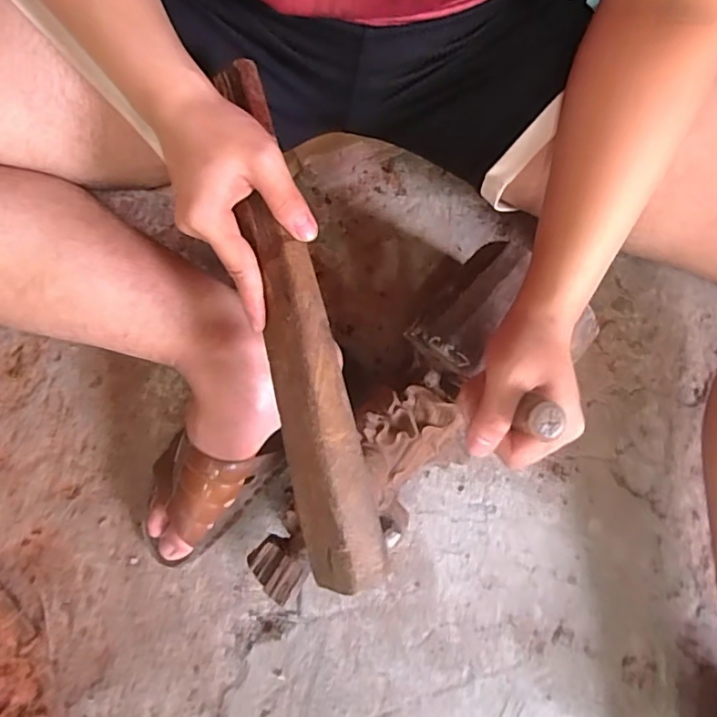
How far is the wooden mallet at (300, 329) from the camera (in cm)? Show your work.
Opposite edges: (234, 66), (357, 592)
Real size ~ 35.5 cm
Size in the image = sqrt((357 - 234)**2 + (592 - 66)**2) = 540 px
Focal length ~ 530 px
Distance from the camera = focal length * real size / size in the image = 530 * 35.5 / 540 = 34.8 cm
